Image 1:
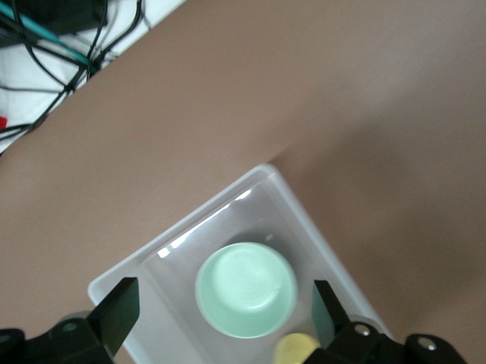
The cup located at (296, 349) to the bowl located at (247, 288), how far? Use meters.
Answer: approximately 0.105m
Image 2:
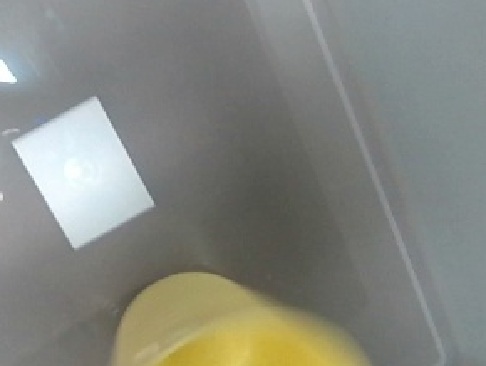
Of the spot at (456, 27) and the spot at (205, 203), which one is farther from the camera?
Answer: the spot at (205, 203)
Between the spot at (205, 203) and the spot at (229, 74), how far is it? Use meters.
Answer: approximately 0.049m
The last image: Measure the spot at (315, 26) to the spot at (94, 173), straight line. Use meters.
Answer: approximately 0.100m
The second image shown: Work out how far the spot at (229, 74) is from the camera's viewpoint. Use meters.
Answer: approximately 0.249m
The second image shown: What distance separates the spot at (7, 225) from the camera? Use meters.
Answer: approximately 0.231m
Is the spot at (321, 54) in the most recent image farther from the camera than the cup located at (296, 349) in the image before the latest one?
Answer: no
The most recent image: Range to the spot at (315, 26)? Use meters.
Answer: approximately 0.256m
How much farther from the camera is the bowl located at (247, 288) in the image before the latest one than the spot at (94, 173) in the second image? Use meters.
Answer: 0.167m
